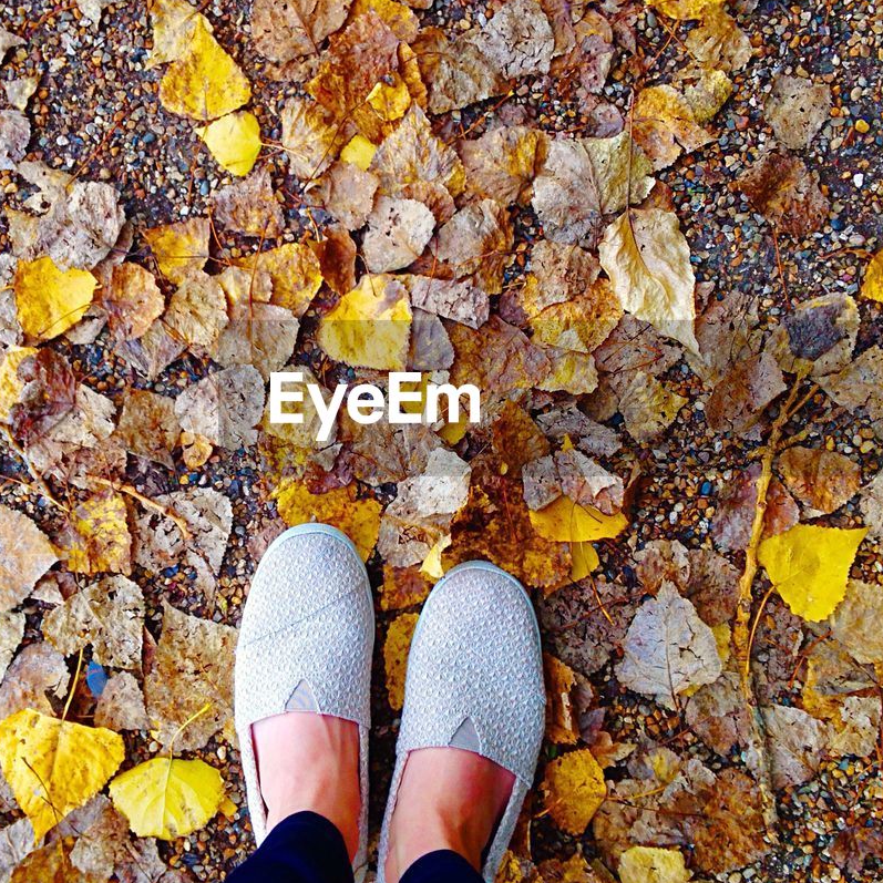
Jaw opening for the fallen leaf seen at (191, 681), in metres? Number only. 0.057
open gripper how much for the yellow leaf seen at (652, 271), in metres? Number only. 0.053
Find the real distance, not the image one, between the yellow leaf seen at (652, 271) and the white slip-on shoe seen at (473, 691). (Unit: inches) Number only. 11.4
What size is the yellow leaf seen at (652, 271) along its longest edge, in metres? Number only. 0.098
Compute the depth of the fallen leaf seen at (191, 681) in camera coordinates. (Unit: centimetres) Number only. 82.3
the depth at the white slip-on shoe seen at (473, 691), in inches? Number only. 31.5
